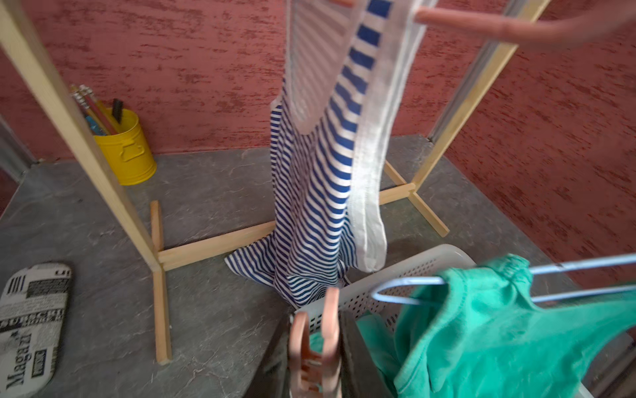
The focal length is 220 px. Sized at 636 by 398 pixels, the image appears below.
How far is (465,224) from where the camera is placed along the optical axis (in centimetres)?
59.9

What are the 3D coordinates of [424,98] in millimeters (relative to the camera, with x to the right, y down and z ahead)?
(369, -317, 759)

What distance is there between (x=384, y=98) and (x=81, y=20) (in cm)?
55.3

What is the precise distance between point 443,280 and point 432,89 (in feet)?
2.608

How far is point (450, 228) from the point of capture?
578mm

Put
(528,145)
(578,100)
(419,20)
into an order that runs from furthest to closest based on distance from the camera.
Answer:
1. (528,145)
2. (578,100)
3. (419,20)

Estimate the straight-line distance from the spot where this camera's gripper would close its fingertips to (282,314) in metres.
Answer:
0.313

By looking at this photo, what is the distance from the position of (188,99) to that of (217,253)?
338mm

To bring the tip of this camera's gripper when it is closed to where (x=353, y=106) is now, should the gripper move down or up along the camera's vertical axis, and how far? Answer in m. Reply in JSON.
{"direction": "up", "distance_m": 0.092}

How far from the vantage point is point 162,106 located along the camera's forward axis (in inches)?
19.66

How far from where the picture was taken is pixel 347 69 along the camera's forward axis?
11.2cm

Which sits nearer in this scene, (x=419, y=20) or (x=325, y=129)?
(x=419, y=20)

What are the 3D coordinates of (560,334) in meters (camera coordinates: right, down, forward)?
(0.254, 0.133, 0.231)

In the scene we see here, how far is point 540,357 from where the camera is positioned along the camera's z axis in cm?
23.6

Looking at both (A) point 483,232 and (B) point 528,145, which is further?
(B) point 528,145

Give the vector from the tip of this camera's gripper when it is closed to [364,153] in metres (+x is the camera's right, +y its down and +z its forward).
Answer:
(0.026, -0.073, 0.026)

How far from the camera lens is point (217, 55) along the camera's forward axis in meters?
0.466

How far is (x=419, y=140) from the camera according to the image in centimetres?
84.6

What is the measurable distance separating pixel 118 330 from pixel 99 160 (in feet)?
0.796

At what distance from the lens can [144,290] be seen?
0.355 meters

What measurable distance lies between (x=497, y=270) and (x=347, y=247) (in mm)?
110

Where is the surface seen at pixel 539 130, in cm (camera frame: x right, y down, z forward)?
(62.5, -17.6, 62.3)

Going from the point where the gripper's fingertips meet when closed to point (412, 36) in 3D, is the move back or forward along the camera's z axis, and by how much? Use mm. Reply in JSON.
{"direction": "back", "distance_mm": 17}

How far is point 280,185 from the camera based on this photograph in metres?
0.312

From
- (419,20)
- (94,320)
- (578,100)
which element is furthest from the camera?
(578,100)

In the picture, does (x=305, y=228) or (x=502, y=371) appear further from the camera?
(x=502, y=371)

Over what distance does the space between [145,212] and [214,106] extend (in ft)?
0.880
